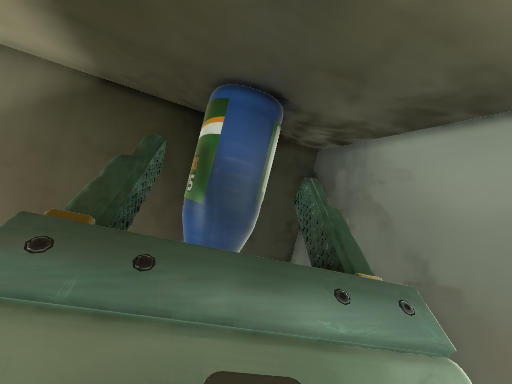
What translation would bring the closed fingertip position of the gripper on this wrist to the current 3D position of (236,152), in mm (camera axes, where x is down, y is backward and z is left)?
(-10, 9, -1)

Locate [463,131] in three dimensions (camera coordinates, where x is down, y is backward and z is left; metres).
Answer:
(-0.031, -0.129, -0.106)

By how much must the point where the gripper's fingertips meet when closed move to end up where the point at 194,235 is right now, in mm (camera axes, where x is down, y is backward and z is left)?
(38, 3, 24)

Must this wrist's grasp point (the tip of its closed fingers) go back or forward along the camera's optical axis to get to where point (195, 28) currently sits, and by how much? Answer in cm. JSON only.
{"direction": "back", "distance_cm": 4.6}

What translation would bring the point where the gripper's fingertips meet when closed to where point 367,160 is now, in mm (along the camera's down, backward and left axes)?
(-12, -39, -97)

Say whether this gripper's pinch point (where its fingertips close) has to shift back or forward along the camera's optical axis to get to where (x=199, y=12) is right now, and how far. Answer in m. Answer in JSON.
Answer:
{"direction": "back", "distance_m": 0.056}

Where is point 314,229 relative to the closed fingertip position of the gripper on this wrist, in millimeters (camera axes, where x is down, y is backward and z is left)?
(31, 25, -42)

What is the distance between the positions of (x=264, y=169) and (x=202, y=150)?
39 millimetres

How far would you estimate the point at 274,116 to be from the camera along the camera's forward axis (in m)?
0.152

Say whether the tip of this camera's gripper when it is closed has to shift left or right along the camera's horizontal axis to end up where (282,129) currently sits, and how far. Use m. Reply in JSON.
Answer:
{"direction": "right", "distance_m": 0.035}

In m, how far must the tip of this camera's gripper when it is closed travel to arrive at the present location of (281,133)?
0.096

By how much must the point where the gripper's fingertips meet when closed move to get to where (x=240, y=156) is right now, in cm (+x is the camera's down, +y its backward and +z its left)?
(-0.8, 0.9, -0.4)

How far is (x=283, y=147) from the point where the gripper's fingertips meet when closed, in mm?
112

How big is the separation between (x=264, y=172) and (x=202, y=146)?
4.0 cm

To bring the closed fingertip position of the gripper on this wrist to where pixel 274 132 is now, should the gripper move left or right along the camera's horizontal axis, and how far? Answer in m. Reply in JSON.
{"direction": "right", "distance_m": 0.024}

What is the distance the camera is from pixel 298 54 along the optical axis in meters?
0.106

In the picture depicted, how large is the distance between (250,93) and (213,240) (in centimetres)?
8.8

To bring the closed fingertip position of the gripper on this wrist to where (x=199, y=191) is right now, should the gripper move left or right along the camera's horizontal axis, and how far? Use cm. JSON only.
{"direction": "left", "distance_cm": 2.0}

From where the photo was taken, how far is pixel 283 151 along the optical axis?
0.252 meters

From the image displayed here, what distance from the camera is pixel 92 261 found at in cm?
5.2
